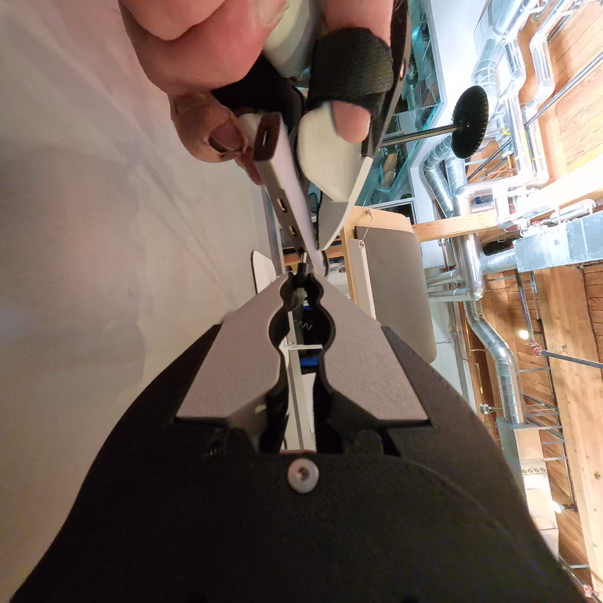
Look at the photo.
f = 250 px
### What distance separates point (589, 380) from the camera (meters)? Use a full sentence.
The range from the camera to point (589, 380) is 2.605 meters.

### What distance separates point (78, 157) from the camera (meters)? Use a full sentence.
The range from the camera to point (78, 157) is 0.125 meters.

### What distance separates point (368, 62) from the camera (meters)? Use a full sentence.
The range from the camera to point (368, 62) is 0.094 meters.

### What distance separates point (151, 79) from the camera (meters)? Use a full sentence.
The range from the camera to point (151, 79) is 0.092 meters.

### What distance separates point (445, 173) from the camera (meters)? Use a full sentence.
The range from the camera to point (445, 173) is 3.611 meters.

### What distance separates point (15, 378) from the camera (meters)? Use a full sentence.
The range from the camera to point (15, 378) is 0.087 meters.

